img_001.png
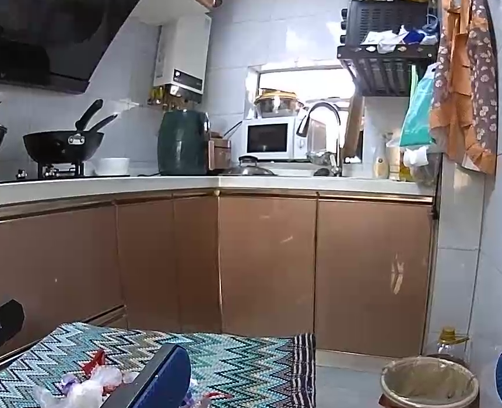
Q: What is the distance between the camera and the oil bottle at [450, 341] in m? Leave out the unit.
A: 0.92
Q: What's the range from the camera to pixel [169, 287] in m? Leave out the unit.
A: 1.29
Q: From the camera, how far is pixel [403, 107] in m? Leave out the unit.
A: 1.75
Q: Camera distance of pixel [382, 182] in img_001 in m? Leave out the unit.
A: 1.27
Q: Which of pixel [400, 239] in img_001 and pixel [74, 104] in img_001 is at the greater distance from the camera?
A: pixel [74, 104] in img_001
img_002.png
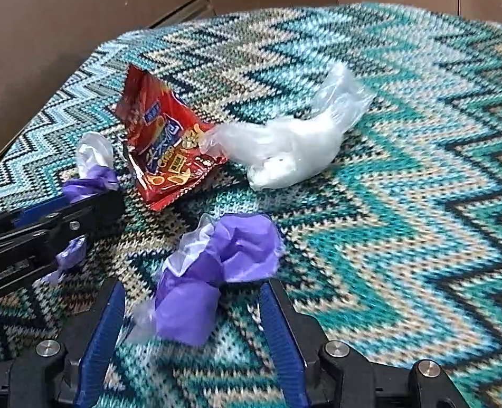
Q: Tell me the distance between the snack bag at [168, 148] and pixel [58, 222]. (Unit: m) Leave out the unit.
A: 0.08
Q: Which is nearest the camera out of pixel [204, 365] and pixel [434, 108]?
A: pixel [204, 365]
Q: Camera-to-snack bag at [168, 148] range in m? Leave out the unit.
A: 0.18
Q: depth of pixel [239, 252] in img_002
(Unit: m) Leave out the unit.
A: 0.14
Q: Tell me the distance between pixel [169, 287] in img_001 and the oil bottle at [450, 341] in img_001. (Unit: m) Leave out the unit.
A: 0.99
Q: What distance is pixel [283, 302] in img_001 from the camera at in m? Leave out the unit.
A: 1.48
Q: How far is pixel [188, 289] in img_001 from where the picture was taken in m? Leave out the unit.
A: 1.40
